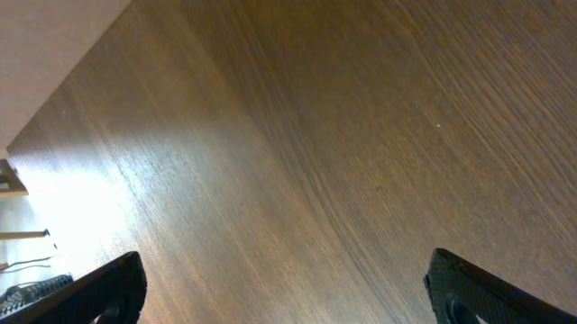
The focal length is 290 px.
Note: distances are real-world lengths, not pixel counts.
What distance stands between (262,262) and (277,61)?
0.23 meters

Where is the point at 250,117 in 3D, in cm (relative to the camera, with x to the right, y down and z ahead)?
(-4.5, -5.1, 33.3)

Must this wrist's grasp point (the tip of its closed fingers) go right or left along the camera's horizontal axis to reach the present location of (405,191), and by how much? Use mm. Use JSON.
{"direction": "right", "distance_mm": 113}

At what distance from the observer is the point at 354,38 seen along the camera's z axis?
0.29 meters

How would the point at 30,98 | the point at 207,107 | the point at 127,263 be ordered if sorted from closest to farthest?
the point at 127,263, the point at 207,107, the point at 30,98

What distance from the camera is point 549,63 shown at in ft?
0.80

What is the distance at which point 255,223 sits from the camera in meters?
0.34

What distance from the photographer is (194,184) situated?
0.36m

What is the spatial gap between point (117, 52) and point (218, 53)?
0.16m

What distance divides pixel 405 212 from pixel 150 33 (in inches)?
14.75

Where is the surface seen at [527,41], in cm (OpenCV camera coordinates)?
(20.3, -10.3, 24.7)

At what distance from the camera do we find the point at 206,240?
361 millimetres

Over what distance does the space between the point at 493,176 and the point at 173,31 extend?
386 mm

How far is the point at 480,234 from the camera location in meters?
0.26

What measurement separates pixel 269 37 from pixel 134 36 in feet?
0.64

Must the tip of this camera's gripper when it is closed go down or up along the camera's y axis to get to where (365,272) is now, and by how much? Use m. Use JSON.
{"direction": "down", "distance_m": 0.079}

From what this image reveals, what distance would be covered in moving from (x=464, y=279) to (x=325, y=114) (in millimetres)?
244

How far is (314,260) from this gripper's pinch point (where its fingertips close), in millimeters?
235

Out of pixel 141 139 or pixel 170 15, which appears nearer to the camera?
pixel 170 15

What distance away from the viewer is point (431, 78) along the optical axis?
0.27 metres

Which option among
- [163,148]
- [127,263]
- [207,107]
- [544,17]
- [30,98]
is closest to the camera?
[127,263]

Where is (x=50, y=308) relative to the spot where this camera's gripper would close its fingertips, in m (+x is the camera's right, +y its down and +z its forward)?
(-0.049, -0.003, -0.035)

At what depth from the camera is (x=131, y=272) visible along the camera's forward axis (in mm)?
87

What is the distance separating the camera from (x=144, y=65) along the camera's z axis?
380 millimetres

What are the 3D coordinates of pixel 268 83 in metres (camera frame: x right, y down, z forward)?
(-0.024, -0.088, 0.324)

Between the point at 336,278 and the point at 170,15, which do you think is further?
the point at 170,15

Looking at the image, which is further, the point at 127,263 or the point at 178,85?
the point at 178,85
